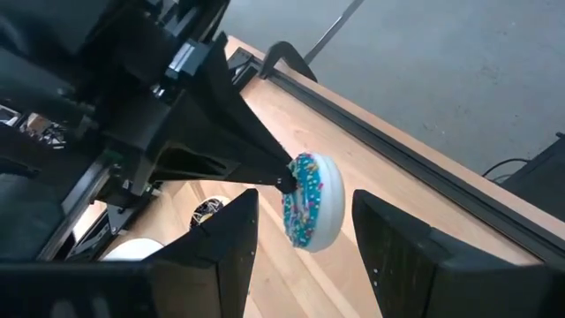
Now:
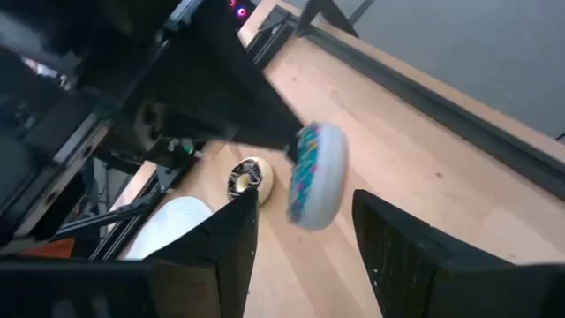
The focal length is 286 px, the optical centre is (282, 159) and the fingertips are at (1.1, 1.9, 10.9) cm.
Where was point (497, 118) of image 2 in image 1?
[439, 159]
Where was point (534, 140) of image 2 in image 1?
[471, 180]
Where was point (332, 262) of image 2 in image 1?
[300, 303]
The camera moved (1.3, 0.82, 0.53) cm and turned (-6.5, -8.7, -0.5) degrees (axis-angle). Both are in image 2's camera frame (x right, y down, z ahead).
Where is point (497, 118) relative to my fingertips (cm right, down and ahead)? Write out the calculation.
Match in image 1: (439, 159)
Lens distortion: small
Corrected for the turn = (439, 159) rotated by (6.5, 8.7, 0.5) degrees = (503, 126)
Disparity in y = 126 - 118 = 8 px, too small to triangulate
Depth by eye ≈ 25.8 cm
Right of the camera ≈ 19.6 cm
Down from the camera ≈ -3.7 cm
Offset = (right, down, depth) - fingertips = (19.6, -3.7, 25.8) - (1.1, 1.9, 10.9) = (18.5, -5.6, 14.9) cm
Is that point where the fingertips would close? no
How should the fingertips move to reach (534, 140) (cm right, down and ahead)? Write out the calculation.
Match in image 1: (471, 180)
Lens distortion: small
Corrected for the turn = (471, 180) rotated by (6.5, 8.7, 0.5) degrees = (540, 150)
Disparity in y = 150 - 140 = 10 px
Pixels from centre = 150 - 159 = -9 px
Depth = (focal length · move down - pixels from centre · move ahead) / disparity = (286 · 0.82 - (-9) · 0.53) / 10 = (234.52 - (-4.77)) / 10 = 239.29 / 10 = 23.9 cm
Right of the camera ≈ 21.3 cm
Down from the camera ≈ -1.5 cm
Offset = (right, down, depth) - fingertips = (21.3, -1.5, 23.9) - (1.1, 1.9, 10.9) = (20.2, -3.4, 13.0) cm
Is that point where the fingertips would close? no
